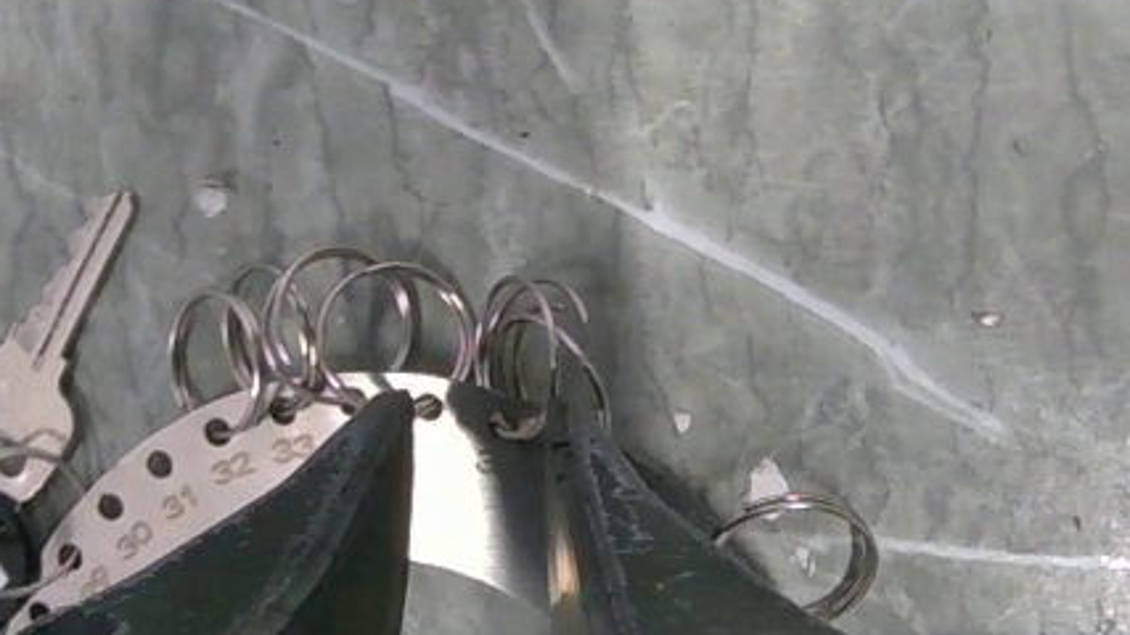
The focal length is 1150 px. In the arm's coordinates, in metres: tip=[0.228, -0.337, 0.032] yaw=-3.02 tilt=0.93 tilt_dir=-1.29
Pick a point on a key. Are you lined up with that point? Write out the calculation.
Key: pixel (9, 379)
Where the gripper would land if lowered straight down: (508, 410)
Gap right in the picture ≈ -0.083 m
Gap up in the picture ≈ 0.002 m
Picture right, in the arm's axes = (cos(yaw), sin(yaw)) = (cos(-3.02), sin(-3.02)) = (-0.993, -0.121)
Picture up, in the arm's axes = (-sin(yaw), cos(yaw)) = (0.121, -0.993)
Move = gap right × picture right + gap up × picture up = -0.083 × (-0.993, -0.121) + 0.002 × (0.121, -0.993) = (0.083, 0.008) m
New position = tip + move = (0.228, -0.337) + (0.083, 0.008) = (0.311, -0.329) m
Distance to move = √(0.083² + 0.008²) = 0.083 m
Lined up (within 0.02 m)? 0.083 ≥ 0.02, so no
